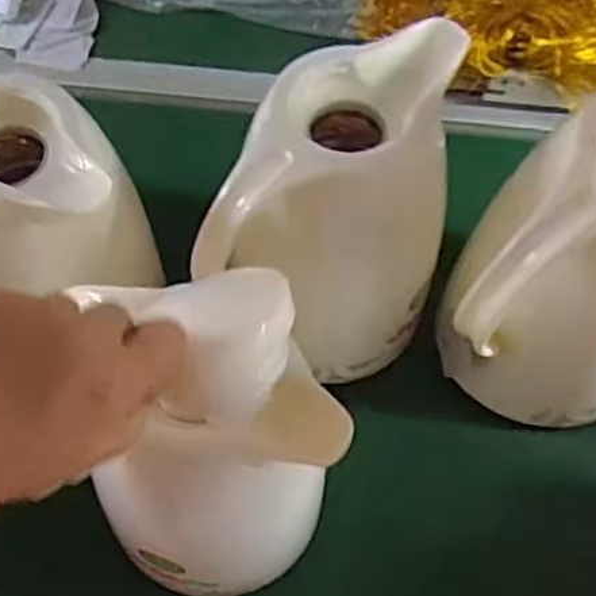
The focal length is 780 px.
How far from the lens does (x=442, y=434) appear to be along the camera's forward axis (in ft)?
2.068

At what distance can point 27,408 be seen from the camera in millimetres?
271

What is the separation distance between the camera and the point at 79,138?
0.468 m

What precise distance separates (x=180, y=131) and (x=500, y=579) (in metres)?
0.636

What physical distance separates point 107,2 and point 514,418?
1.936ft

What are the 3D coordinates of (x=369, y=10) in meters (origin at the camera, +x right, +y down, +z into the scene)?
(0.067, -0.287, 0.843)

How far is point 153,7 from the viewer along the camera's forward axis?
0.843m

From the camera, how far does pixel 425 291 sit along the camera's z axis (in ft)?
1.940

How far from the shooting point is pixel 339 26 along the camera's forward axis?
33.14 inches

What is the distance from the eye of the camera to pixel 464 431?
633mm

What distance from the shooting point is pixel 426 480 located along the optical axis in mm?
620

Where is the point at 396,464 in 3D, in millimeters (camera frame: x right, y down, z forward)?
(75, 132, 618)

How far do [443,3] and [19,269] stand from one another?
0.509m

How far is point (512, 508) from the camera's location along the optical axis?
24.23 inches

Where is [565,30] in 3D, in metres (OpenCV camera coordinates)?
(0.219, -0.221, 0.721)
